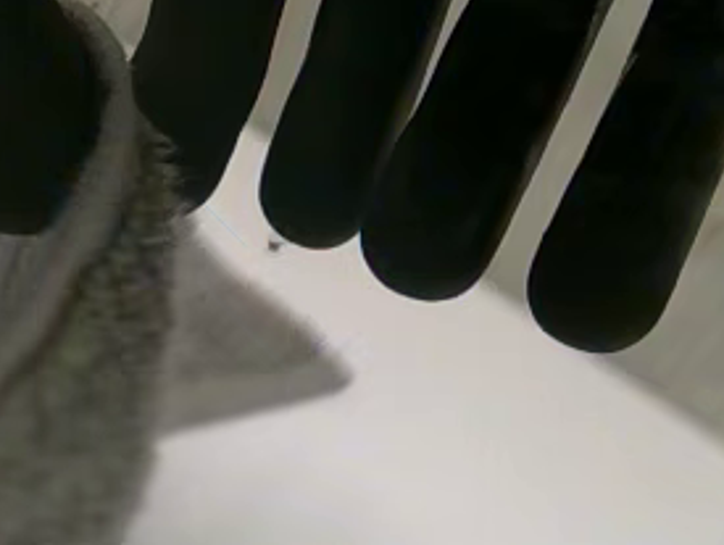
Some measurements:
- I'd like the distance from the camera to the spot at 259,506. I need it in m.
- Somewhere near 0.314 m.
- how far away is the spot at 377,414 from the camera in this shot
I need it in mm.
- Looks like 416 mm.
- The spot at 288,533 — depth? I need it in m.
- Roughly 0.310 m from the viewpoint.
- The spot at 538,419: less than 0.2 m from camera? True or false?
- False
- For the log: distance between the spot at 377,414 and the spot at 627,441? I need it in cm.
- Estimated: 19.9 cm.
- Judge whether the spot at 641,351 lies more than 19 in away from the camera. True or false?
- True
